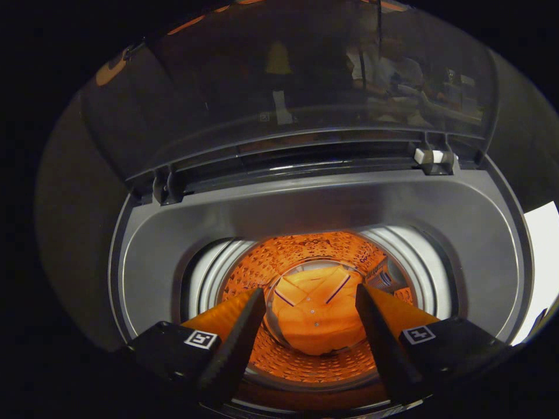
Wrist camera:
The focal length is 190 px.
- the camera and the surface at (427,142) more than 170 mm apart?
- No.
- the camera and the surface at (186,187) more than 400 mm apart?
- No.
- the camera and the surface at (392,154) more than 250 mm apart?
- No.
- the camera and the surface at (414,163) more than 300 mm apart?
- No.
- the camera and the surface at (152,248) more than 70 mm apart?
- Yes.
